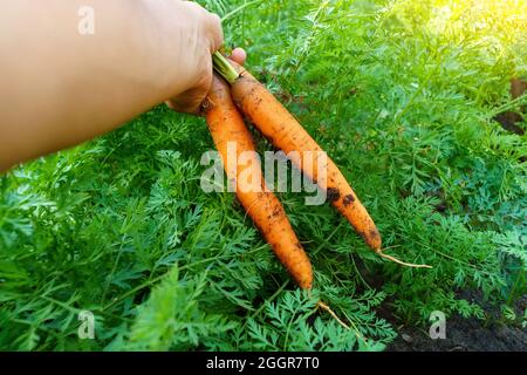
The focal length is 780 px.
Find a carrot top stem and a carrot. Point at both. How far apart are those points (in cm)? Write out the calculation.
Carrot top stem: at (224, 68), depth ≈ 52.3 cm
Carrot: at (302, 144), depth ≈ 52.2 cm
Difference across the image ≈ 7.3 cm
Depth difference = 52.3 - 52.2 = 0.1 cm
Straight-line distance = sqrt(difference across the image^2 + depth difference^2) = sqrt(7.3^2 + 0.1^2) = 7.3 cm
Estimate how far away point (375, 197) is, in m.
0.539
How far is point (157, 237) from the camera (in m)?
0.469
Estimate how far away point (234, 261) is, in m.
0.480
